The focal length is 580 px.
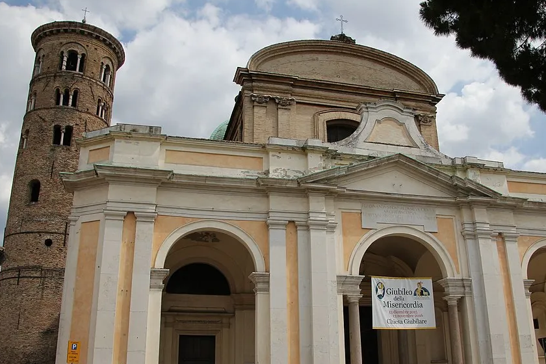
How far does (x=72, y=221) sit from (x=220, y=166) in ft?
14.9

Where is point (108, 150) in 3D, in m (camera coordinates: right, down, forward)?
(-4.88, -0.93, 17.48)

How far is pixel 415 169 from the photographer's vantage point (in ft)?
61.6

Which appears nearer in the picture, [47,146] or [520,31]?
[520,31]

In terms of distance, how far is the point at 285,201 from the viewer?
17.6 metres

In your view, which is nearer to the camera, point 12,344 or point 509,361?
point 509,361

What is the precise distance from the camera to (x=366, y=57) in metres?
24.7

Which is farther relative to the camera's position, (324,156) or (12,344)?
(12,344)

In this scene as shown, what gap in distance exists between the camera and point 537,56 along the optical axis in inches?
391

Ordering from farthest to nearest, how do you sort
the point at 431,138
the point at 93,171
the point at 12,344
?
the point at 12,344, the point at 431,138, the point at 93,171

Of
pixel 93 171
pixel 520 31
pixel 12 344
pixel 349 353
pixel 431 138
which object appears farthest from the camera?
pixel 12 344

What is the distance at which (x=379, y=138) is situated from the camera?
19.8 meters

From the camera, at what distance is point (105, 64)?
3792 cm

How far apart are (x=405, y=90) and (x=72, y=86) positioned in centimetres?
2083

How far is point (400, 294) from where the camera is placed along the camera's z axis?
57.7 ft

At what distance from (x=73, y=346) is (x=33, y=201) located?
20.3m

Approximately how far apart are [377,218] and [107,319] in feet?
28.0

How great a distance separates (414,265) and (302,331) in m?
6.82

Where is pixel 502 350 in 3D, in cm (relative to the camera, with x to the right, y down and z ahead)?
(703, 516, 1740)

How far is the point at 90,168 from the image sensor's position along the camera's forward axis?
1739cm

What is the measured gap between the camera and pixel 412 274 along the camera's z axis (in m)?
21.6

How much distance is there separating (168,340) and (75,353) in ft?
19.7

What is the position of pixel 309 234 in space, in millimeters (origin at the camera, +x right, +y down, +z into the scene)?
(1102, 1565, 17280)
